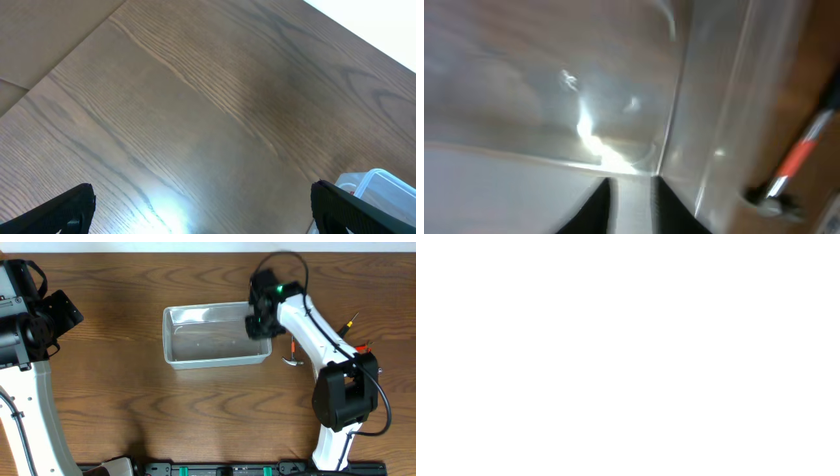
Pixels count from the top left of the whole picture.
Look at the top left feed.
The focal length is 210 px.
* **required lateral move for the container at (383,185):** Right
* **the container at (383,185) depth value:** 36.5 cm
